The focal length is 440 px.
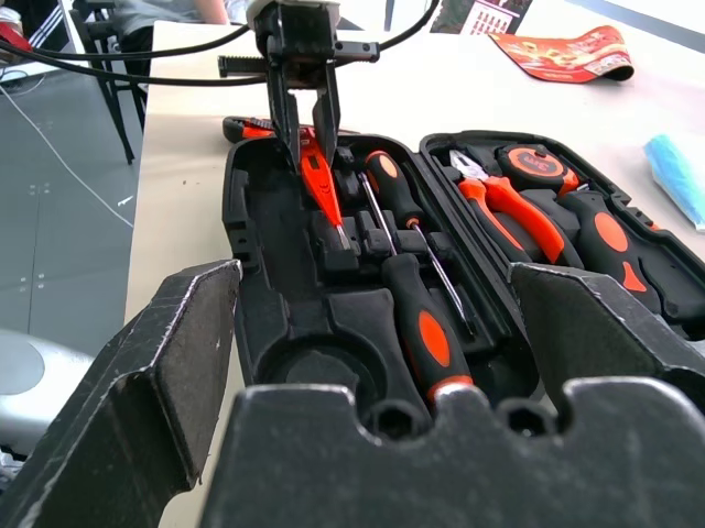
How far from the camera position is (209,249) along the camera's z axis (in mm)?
278

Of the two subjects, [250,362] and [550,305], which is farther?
[250,362]

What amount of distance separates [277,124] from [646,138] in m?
0.44

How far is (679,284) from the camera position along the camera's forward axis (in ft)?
0.89

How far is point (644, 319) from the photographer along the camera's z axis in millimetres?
65

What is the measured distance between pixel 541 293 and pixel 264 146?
27.5 cm

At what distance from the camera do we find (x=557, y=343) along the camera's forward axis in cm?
8.2

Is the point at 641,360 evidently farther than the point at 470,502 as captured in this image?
Yes

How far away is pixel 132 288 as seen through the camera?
24.9 centimetres

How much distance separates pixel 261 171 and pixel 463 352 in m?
0.20

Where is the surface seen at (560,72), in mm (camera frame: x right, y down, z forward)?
(298, -268, 625)

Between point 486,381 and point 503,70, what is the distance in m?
0.53

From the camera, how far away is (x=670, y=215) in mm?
382

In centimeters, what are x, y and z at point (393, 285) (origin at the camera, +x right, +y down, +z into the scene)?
(2.3, 1.4, 24.0)

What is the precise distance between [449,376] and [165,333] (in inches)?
6.15

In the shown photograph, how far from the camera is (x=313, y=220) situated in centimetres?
27.2

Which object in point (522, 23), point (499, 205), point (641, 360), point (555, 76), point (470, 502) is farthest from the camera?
point (522, 23)

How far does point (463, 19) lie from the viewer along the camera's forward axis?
3.610ft

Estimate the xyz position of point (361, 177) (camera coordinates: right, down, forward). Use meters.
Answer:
(0.007, -0.059, 0.316)

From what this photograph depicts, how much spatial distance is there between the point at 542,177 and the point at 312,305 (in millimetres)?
218

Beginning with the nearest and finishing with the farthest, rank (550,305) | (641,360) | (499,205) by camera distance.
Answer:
(641,360) < (550,305) < (499,205)

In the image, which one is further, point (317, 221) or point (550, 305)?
point (317, 221)

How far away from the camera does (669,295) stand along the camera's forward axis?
0.26 metres
